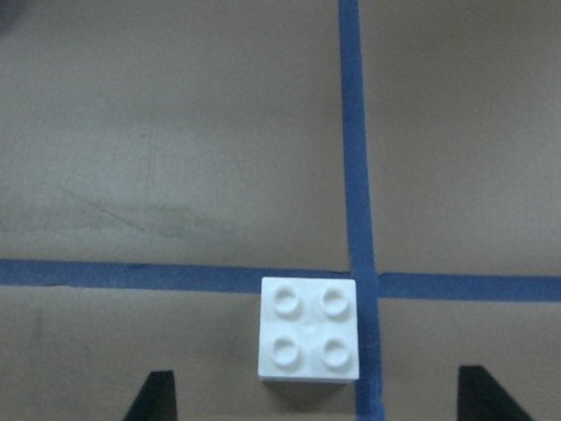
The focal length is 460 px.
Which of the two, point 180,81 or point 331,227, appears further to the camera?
point 180,81

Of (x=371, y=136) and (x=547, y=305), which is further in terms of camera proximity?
(x=371, y=136)

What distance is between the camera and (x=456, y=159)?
20.1 cm

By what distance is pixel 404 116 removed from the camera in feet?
0.685

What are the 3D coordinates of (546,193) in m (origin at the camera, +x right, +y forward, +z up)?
(0.113, 0.195, 0.007)

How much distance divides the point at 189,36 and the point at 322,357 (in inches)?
6.46

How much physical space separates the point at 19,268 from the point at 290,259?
0.104 metres

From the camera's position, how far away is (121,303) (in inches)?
6.82

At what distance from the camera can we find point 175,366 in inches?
6.48

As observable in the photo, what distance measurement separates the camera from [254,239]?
18.4cm

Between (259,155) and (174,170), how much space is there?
1.44 inches

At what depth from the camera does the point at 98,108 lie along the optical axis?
20.8 cm

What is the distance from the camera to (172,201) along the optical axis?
0.191 m

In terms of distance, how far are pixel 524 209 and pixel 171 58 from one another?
172mm

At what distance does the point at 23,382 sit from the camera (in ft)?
0.530

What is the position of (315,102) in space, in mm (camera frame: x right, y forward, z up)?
(16, 211, 49)

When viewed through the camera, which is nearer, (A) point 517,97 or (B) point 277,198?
(B) point 277,198

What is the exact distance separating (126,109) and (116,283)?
0.080m

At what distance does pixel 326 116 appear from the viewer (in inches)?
8.20

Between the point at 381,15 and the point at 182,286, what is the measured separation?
16.5 centimetres

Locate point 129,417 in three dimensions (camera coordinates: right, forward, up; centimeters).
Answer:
(-3.8, 11.7, -5.2)
